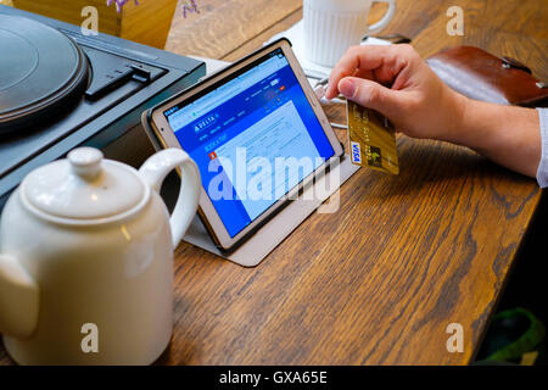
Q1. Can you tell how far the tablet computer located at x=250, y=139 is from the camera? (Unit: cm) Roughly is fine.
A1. 79 cm

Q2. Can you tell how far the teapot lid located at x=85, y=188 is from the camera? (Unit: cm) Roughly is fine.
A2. 58 cm

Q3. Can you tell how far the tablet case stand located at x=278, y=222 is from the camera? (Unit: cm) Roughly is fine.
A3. 79 cm

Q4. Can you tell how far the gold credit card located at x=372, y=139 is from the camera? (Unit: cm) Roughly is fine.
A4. 85 cm

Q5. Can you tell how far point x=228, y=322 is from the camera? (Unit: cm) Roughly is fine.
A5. 69 cm

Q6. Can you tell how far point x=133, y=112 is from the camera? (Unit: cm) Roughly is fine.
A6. 75 cm

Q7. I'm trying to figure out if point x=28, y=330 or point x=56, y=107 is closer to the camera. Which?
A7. point x=28, y=330

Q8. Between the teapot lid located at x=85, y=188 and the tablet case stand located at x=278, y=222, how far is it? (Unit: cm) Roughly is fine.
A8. 25 cm

